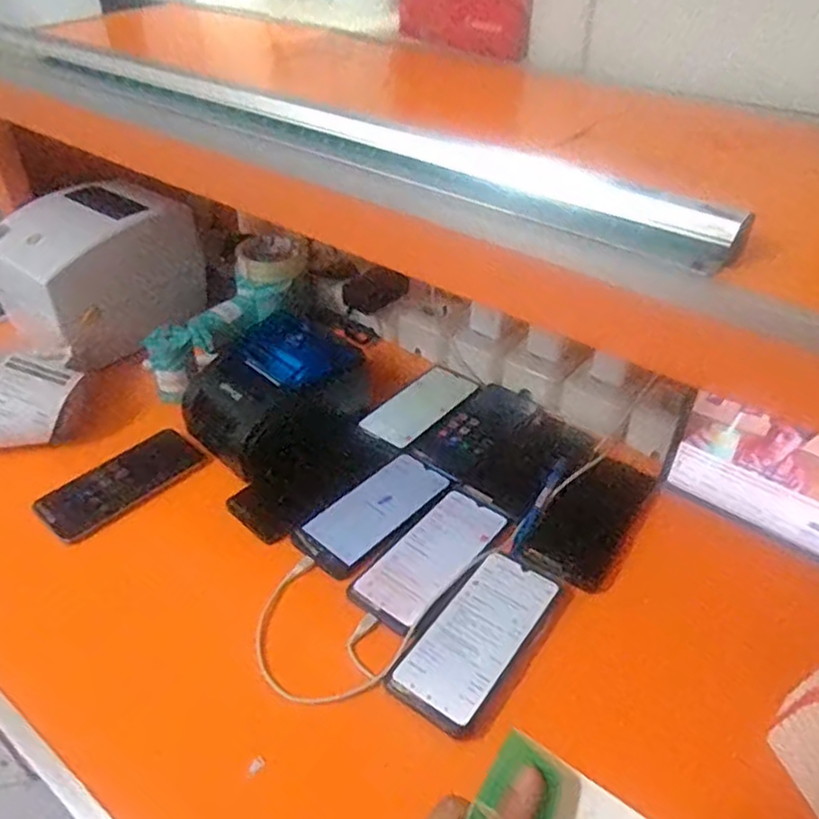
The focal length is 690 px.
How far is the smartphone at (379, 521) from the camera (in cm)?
68.8
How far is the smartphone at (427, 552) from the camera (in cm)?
63.7
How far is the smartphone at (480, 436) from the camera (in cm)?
77.8
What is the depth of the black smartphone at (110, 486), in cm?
72.0
